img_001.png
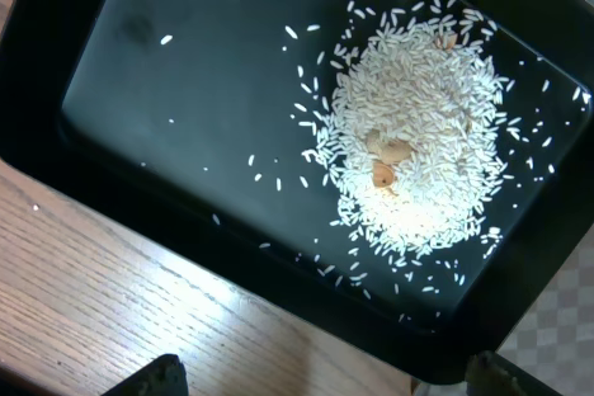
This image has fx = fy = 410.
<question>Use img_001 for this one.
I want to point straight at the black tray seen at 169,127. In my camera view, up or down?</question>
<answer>up</answer>
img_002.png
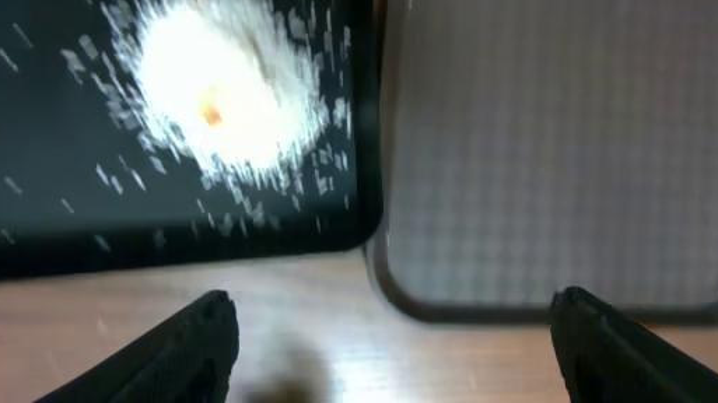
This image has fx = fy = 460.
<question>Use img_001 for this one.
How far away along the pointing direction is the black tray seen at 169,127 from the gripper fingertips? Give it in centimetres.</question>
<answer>14.8 centimetres</answer>
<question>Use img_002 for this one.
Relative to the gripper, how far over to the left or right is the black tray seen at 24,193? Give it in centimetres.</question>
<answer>left by 20.5 centimetres</answer>
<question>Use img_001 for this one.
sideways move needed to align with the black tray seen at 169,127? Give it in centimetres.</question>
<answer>left by 8.2 centimetres</answer>
